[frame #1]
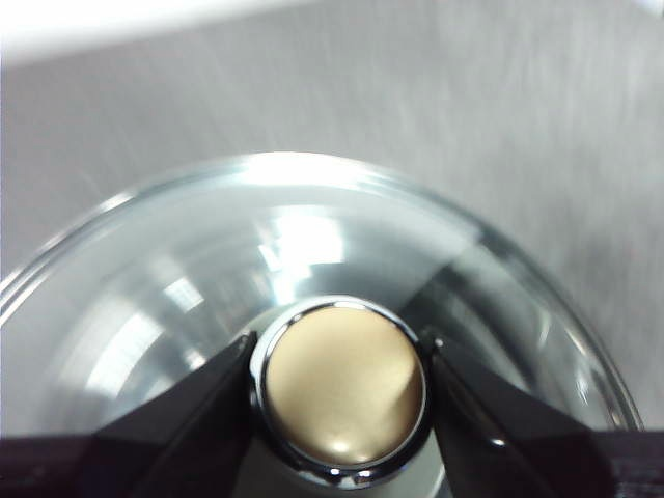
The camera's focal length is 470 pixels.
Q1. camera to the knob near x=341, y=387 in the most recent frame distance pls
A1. From the lens, the knob near x=341, y=387 in the most recent frame is about 10.1cm away.

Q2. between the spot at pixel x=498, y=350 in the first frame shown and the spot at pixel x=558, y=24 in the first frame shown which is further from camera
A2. Between the spot at pixel x=558, y=24 in the first frame shown and the spot at pixel x=498, y=350 in the first frame shown, the one that lies farther from the camera is the spot at pixel x=558, y=24 in the first frame shown.

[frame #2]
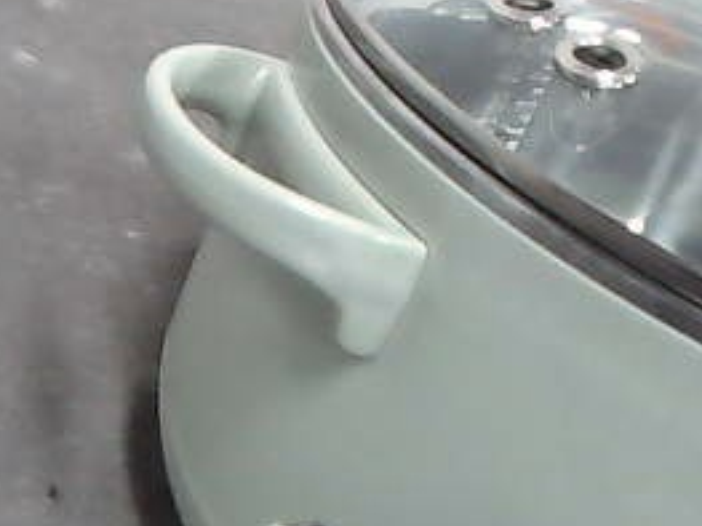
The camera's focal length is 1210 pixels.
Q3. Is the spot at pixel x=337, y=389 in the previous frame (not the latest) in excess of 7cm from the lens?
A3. Yes

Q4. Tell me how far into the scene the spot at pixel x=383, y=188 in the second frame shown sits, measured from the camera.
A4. Relative to the camera, the spot at pixel x=383, y=188 in the second frame shown sits at a depth of 21.1cm.

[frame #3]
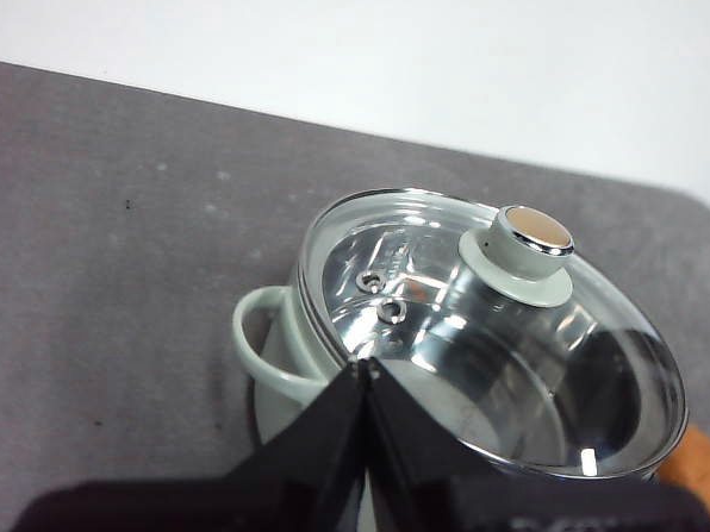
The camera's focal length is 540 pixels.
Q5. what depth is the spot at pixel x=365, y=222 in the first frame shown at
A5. The camera's distance to the spot at pixel x=365, y=222 in the first frame shown comes out to 18.5cm.

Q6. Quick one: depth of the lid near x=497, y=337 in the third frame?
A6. The camera is separated from the lid near x=497, y=337 in the third frame by 40.7cm.

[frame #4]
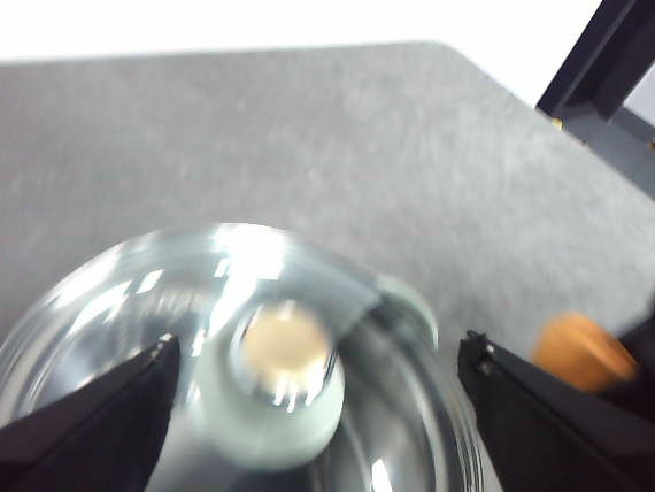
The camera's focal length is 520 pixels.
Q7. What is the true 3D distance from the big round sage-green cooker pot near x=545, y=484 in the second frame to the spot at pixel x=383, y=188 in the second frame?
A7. The Euclidean distance from the big round sage-green cooker pot near x=545, y=484 in the second frame to the spot at pixel x=383, y=188 in the second frame measures 5.7cm.

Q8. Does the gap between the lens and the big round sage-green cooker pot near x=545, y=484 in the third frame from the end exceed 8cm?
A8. Yes

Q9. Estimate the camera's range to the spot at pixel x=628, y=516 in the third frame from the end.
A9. The estimated depth of the spot at pixel x=628, y=516 in the third frame from the end from the camera is 19.0cm.

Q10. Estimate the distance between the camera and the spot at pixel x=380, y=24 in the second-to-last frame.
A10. The estimated depth of the spot at pixel x=380, y=24 in the second-to-last frame from the camera is 72.6cm.

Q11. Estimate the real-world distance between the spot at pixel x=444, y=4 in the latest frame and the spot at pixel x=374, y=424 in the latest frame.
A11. Taking depth into account, the spot at pixel x=444, y=4 in the latest frame and the spot at pixel x=374, y=424 in the latest frame are 90.9cm apart.

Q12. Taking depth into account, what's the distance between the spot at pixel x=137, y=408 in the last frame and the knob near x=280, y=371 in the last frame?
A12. The straight-line distance between the spot at pixel x=137, y=408 in the last frame and the knob near x=280, y=371 in the last frame is 11.5cm.

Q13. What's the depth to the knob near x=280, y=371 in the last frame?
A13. The camera sees the knob near x=280, y=371 in the last frame at a depth of 21.5cm.

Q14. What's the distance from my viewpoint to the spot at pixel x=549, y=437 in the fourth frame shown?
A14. The estimated depth of the spot at pixel x=549, y=437 in the fourth frame shown from the camera is 9.2cm.

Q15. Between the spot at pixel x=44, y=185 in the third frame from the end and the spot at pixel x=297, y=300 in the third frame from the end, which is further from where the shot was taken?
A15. When the spot at pixel x=297, y=300 in the third frame from the end and the spot at pixel x=44, y=185 in the third frame from the end are compared by camera distance, the farther is the spot at pixel x=44, y=185 in the third frame from the end.

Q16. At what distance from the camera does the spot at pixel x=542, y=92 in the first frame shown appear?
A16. The spot at pixel x=542, y=92 in the first frame shown is at a depth of 63.8cm.

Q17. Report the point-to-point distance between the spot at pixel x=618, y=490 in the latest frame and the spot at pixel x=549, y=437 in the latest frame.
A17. The straight-line distance between the spot at pixel x=618, y=490 in the latest frame and the spot at pixel x=549, y=437 in the latest frame is 1.7cm.

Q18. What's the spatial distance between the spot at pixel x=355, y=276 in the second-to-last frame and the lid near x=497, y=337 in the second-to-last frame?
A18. The estimated distance from the lid near x=497, y=337 in the second-to-last frame to the spot at pixel x=355, y=276 in the second-to-last frame is 12.3cm.

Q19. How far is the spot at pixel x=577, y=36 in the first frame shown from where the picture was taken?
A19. The range from the camera to the spot at pixel x=577, y=36 in the first frame shown is 73.6cm.

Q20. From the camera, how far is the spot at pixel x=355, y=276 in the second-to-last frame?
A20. The spot at pixel x=355, y=276 in the second-to-last frame appears at a camera distance of 36.8cm.

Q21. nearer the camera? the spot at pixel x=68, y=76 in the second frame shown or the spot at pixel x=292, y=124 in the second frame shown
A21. Looking at the spot at pixel x=68, y=76 in the second frame shown and the spot at pixel x=292, y=124 in the second frame shown, the camera sits closer to the spot at pixel x=292, y=124 in the second frame shown.

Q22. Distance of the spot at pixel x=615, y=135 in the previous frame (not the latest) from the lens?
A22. The spot at pixel x=615, y=135 in the previous frame (not the latest) appears at a camera distance of 95.7cm.

